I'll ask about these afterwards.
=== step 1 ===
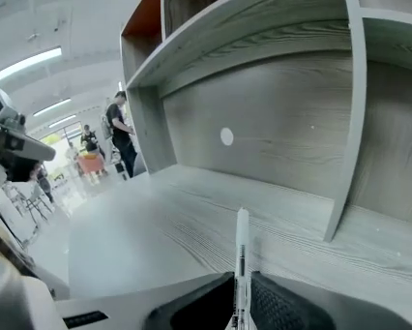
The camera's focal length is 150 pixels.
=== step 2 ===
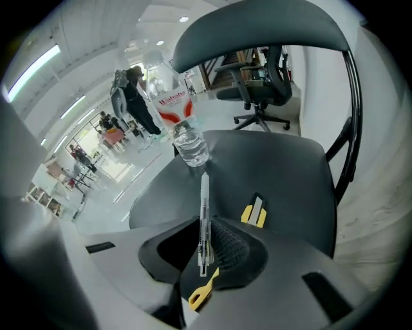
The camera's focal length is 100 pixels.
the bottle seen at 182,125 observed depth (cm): 14.3
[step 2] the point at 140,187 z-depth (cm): 98.8
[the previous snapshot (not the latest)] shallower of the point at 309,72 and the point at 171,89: point at 309,72
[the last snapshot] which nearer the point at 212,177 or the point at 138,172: point at 212,177
